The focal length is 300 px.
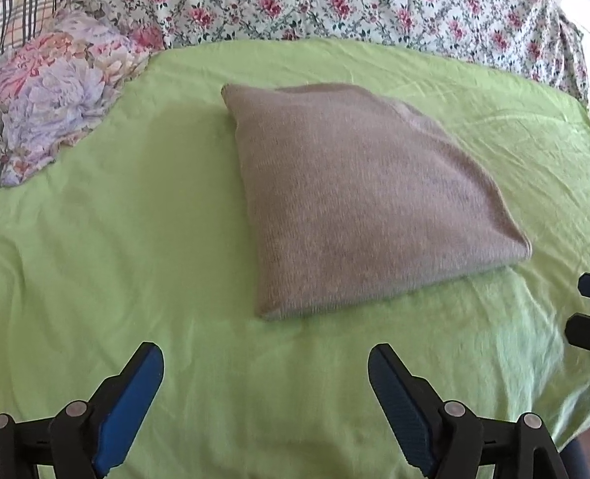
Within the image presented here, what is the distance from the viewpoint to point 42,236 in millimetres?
224

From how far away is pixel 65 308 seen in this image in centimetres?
17.5

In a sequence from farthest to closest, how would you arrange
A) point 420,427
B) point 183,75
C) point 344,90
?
point 183,75, point 344,90, point 420,427

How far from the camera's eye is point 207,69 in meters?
0.458

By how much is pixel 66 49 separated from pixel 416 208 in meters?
0.564

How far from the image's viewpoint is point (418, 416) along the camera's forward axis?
7.0 cm

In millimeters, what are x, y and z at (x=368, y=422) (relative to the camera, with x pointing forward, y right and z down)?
(141, 43, 99)

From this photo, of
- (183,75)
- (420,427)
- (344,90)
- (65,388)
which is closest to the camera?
(420,427)

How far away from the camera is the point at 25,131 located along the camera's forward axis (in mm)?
287

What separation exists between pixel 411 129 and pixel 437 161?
0.164 ft

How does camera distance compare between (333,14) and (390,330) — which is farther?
(333,14)

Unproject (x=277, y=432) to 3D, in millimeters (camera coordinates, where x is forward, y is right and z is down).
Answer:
(136, -7, 101)

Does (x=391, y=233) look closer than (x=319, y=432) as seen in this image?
No

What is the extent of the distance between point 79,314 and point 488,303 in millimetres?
305

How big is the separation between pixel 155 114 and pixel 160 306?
0.321m

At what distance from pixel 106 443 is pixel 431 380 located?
7.09 inches

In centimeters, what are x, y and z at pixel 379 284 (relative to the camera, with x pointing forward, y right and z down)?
(17.6, 5.1, 2.7)

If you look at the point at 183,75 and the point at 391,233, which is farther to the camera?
the point at 183,75

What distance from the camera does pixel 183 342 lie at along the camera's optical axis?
16.8 cm

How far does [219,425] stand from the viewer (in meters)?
0.136

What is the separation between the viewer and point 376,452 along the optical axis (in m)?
0.129

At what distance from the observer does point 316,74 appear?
0.457 metres

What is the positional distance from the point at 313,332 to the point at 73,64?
55.0cm
